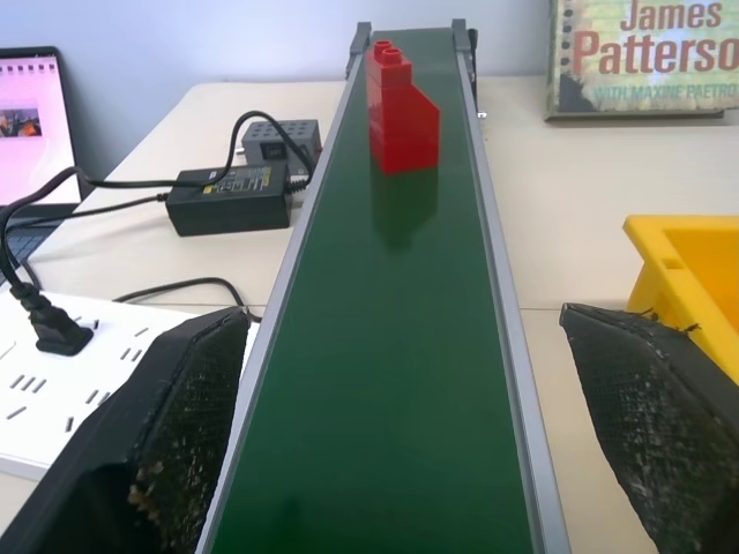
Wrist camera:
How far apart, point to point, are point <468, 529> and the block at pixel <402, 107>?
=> About 19.6 cm.
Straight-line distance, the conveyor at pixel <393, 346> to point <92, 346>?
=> About 17.2 cm.
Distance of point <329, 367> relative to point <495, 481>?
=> About 6.4 cm.
